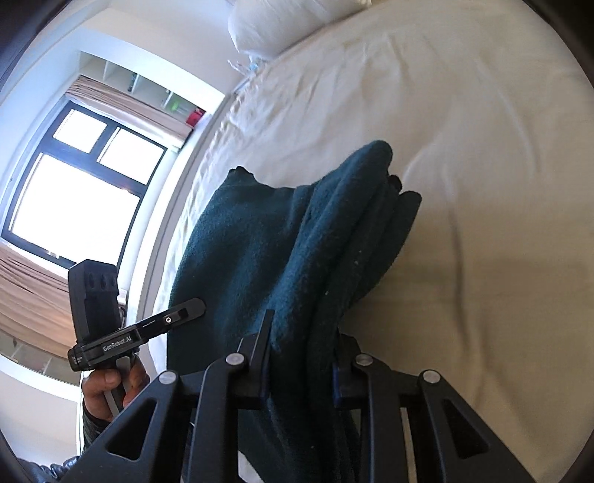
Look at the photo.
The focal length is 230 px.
Input: Distance to pixel (175, 94) exceeds distance to pixel (332, 231) by how much?
1. 3093mm
2. 813mm
3. 1586mm
4. 6034mm
Output: 3. 1586mm
Input: i need the depth for pixel (321, 340)
1. 85mm
2. 40mm
Output: 1. 85mm
Input: Please report the distance between the lens and pixel (304, 175).
1. 315mm
2. 198mm
3. 503mm
Output: 1. 315mm
Input: Checking: how far is pixel (252, 344) from my camera right now?
1. 89mm
2. 190mm
3. 61mm
4. 130mm
Output: 1. 89mm
Input: What's the z-distance of pixel (169, 265) from the camera?
1. 632mm
2. 1377mm
Output: 1. 632mm
Input: Quick sanity check: pixel (261, 357) more than 50mm out from the camera?
1. Yes
2. No
Output: 1. Yes
Input: How far apart are pixel (332, 231) and pixel (261, 357) in real space, point to point?
1. 58mm
2. 28mm
Output: 1. 58mm
